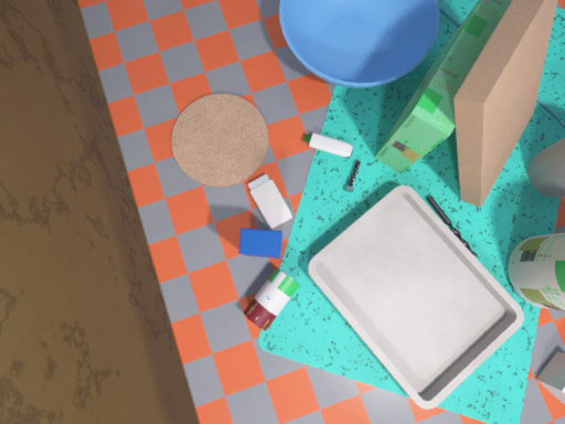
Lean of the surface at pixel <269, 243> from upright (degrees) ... 90
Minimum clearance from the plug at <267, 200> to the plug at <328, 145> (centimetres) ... 4.9
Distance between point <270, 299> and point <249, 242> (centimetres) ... 6.6
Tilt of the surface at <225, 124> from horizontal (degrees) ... 0
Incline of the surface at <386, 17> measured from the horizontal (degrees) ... 35
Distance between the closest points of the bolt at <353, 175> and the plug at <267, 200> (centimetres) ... 5.6
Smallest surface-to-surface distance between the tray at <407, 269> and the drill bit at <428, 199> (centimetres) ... 0.5
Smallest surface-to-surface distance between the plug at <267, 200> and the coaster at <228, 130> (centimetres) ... 0.7
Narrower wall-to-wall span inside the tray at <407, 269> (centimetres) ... 11.1
